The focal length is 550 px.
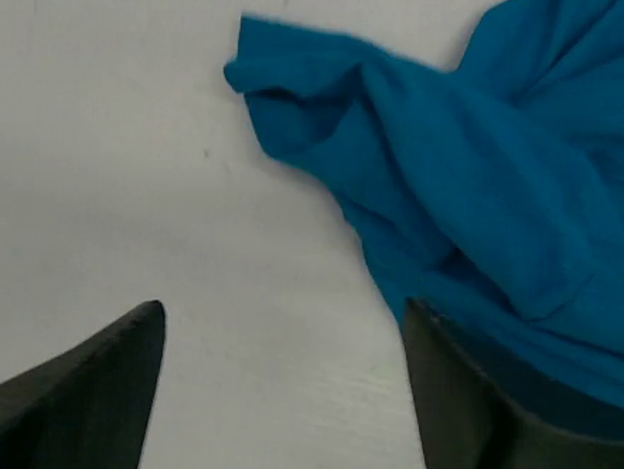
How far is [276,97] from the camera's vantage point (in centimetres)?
25.5

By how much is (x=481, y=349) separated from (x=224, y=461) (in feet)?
0.696

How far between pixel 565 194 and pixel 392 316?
101 millimetres

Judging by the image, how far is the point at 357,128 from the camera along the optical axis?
0.763 feet

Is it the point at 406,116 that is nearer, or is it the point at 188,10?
the point at 406,116

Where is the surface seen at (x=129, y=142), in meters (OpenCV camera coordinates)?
(-0.091, -0.046, 0.273)

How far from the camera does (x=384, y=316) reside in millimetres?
278

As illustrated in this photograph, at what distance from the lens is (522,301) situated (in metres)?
0.213

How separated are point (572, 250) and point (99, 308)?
21.9 centimetres

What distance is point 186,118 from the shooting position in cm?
27.3

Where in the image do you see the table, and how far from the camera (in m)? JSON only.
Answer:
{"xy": [65, 157], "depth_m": 0.274}

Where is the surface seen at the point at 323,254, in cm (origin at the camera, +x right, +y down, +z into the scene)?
(0.6, 1.0, 27.6)

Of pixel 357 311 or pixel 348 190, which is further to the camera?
pixel 357 311

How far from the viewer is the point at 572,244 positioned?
0.209 metres

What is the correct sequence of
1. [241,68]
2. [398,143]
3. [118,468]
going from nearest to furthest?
[118,468]
[398,143]
[241,68]

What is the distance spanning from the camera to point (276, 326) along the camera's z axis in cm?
27.8

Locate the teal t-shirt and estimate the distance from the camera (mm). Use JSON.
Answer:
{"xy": [561, 186], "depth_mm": 225}

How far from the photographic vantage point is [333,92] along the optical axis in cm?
24.4

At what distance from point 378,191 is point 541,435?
0.578 feet
